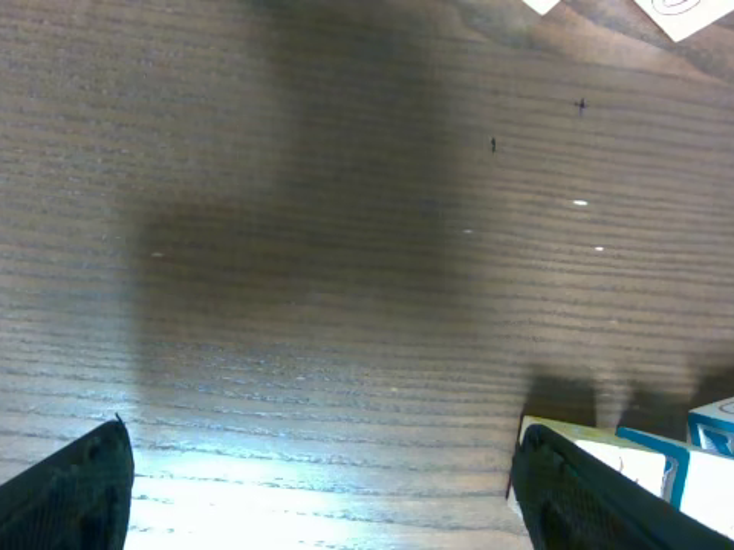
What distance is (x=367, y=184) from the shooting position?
16.4cm

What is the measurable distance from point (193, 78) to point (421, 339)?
0.364 ft

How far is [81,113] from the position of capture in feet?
0.466

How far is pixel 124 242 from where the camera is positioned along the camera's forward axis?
0.472ft

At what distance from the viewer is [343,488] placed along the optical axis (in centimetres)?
15.9

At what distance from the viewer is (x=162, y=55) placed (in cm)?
14.9

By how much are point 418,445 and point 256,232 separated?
0.286 ft

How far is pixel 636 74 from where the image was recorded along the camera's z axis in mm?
192

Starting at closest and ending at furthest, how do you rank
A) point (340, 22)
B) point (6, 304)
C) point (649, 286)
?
point (6, 304)
point (340, 22)
point (649, 286)

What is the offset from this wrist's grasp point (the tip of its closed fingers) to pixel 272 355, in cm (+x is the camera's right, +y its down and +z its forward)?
(-2.0, -0.9, 6.0)

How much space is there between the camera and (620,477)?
0.074 meters

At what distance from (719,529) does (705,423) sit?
0.127 feet

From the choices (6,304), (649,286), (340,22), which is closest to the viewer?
(6,304)

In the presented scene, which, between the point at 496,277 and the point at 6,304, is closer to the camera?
the point at 6,304

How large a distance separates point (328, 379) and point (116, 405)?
6.4cm

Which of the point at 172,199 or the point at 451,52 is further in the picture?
the point at 451,52

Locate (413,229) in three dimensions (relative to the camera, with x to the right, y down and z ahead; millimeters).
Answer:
(15, -15, 168)

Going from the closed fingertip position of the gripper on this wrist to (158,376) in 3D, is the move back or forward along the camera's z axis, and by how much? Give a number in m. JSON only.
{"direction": "forward", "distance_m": 0.051}

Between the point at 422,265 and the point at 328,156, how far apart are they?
0.047 metres

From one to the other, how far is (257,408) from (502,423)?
0.273ft

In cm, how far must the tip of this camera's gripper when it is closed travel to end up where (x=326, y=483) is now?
7.1

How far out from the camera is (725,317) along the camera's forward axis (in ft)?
0.650

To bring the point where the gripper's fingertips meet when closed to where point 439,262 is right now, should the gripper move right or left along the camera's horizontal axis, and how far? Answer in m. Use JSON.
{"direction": "right", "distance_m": 0.033}

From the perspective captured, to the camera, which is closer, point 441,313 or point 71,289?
point 71,289

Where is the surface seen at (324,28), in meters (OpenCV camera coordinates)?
(-0.014, -0.081, 0.162)

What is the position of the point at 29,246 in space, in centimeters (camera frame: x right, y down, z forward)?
(-9.9, -0.8, 13.7)

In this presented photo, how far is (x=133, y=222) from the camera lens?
0.145 m
